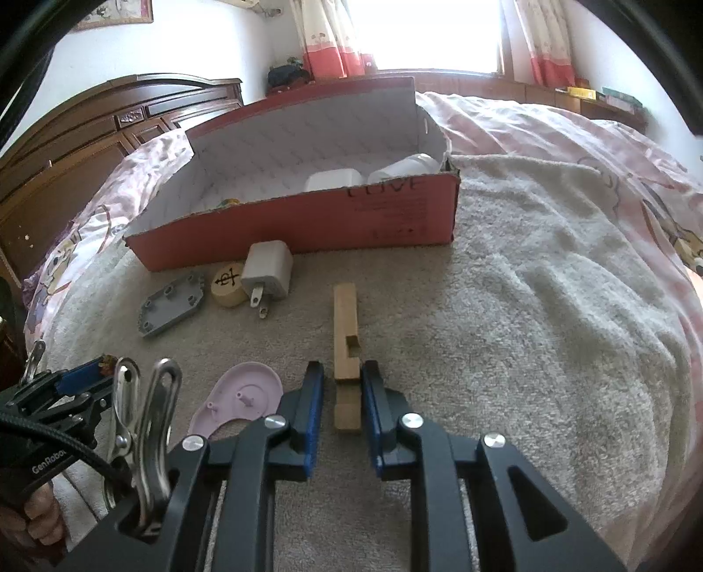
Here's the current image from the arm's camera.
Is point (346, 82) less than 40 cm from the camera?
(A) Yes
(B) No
(A) Yes

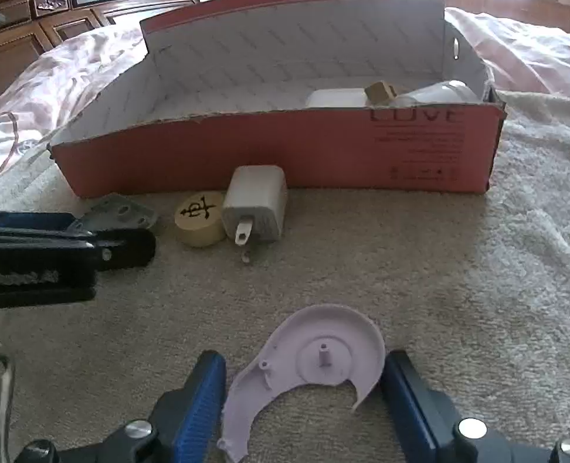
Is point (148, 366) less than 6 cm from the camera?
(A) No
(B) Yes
(A) No

